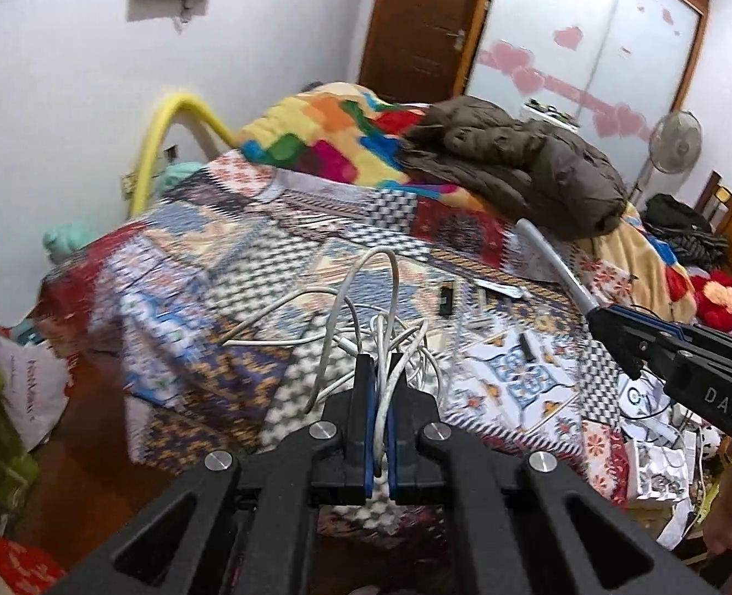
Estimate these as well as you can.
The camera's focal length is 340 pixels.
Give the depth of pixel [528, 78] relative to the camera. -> About 65.0 inches.
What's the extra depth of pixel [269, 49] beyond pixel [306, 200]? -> About 27.0 inches.
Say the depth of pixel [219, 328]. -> About 15.7 inches.
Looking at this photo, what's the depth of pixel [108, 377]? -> About 15.6 inches.
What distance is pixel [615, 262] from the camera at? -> About 24.8 inches.
